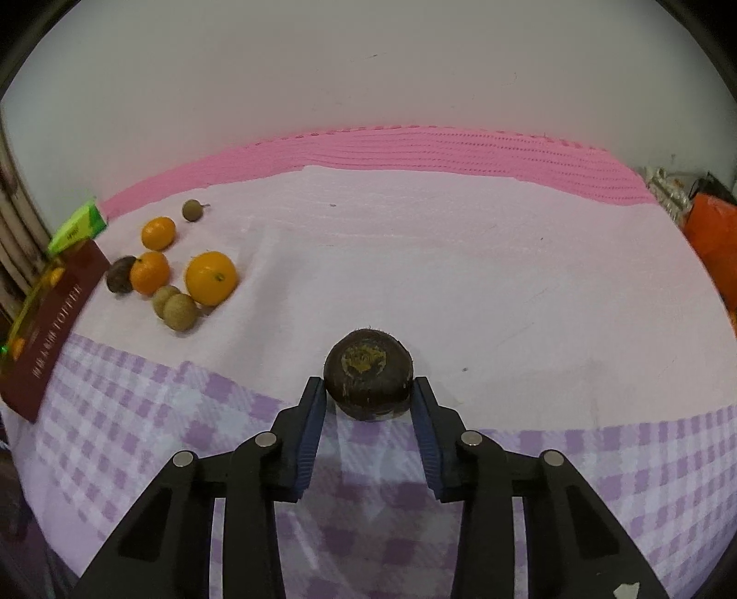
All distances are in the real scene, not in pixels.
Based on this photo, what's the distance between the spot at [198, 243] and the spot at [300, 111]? 282 millimetres
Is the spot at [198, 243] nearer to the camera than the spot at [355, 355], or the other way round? the spot at [355, 355]
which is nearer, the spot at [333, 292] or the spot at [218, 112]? the spot at [333, 292]
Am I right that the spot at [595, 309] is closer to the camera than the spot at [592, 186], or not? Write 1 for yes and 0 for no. 1
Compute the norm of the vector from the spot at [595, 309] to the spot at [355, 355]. 155 millimetres
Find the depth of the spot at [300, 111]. 352 millimetres
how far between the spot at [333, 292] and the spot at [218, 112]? 445 millimetres
